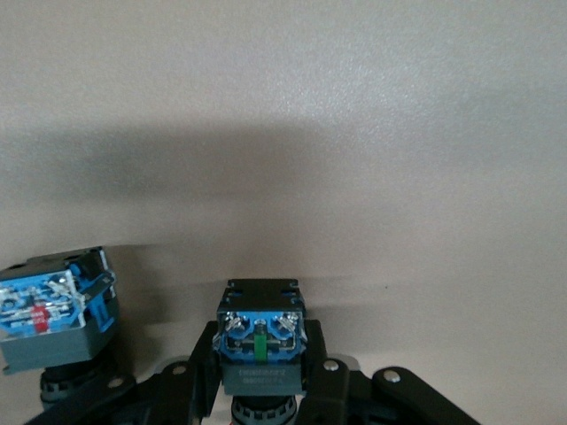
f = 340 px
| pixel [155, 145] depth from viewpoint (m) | 0.14 |
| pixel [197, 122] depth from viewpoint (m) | 0.14 |
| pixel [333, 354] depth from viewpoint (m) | 0.17 |
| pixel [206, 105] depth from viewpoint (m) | 0.14 |
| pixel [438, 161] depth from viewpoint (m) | 0.15 |
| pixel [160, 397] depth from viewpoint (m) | 0.10 |
